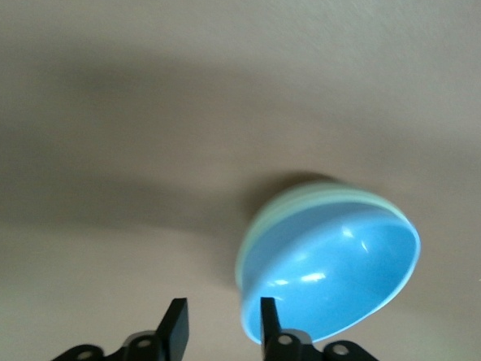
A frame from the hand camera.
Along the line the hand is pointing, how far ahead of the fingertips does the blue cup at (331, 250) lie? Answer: Only counting the approach direction, the blue cup at (331, 250) is forward of the fingertip plane by 10.4cm.
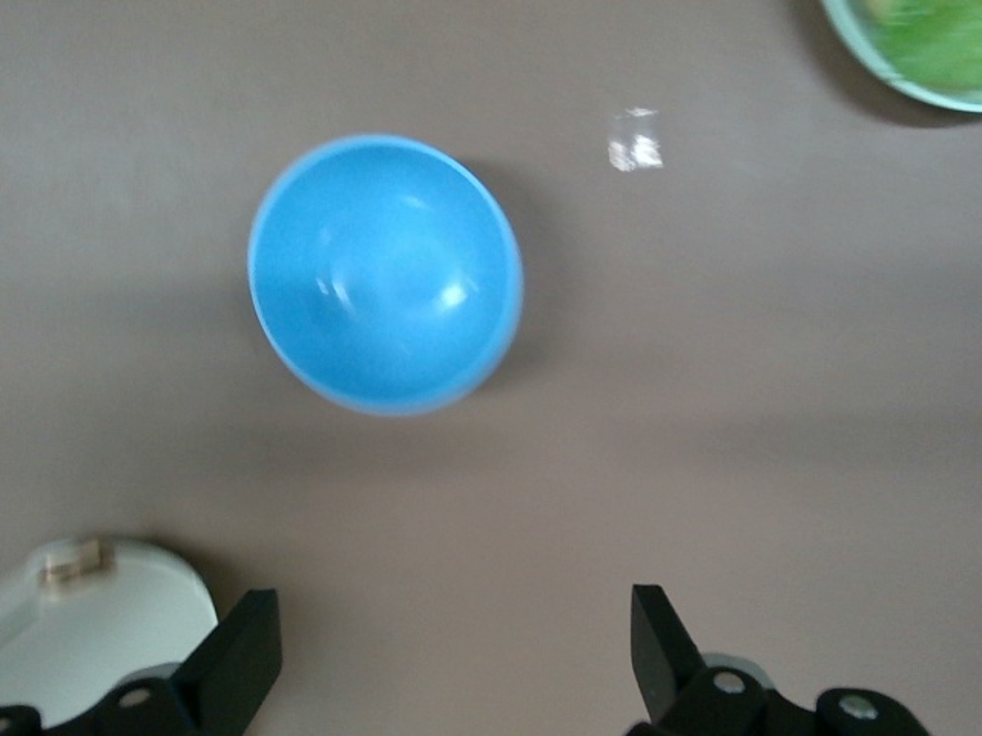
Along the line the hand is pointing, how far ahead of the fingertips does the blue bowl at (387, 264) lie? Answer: Only counting the approach direction, the blue bowl at (387, 264) is forward of the fingertip plane by 19.7cm.
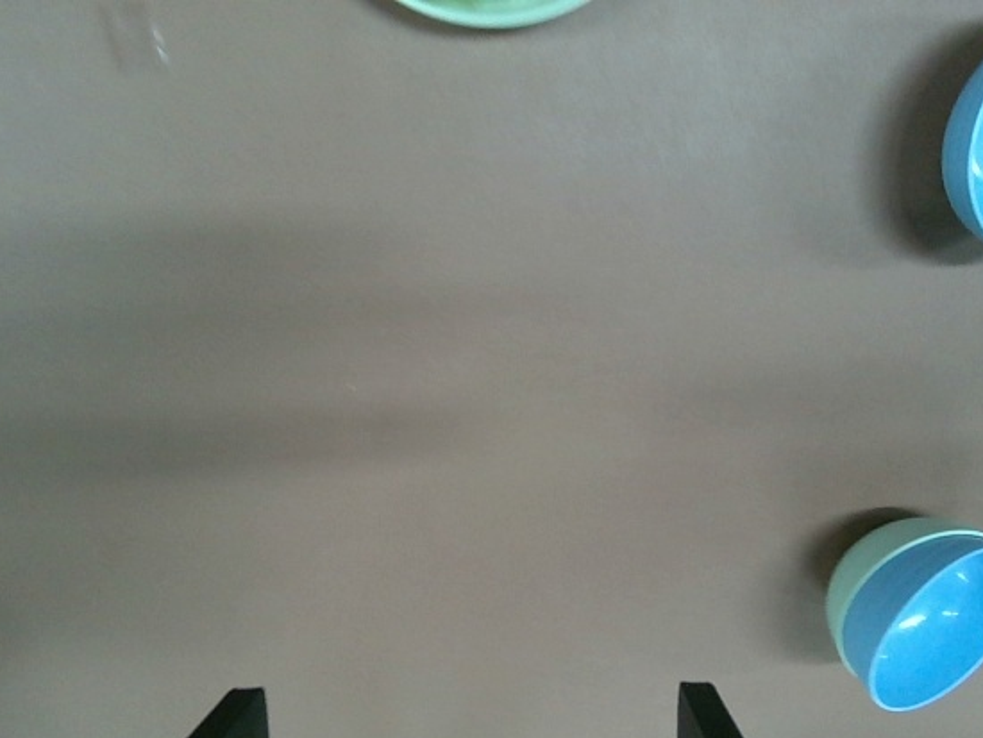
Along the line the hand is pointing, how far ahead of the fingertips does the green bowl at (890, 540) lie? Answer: Only counting the approach direction, the green bowl at (890, 540) is forward of the fingertip plane by 30.3cm.
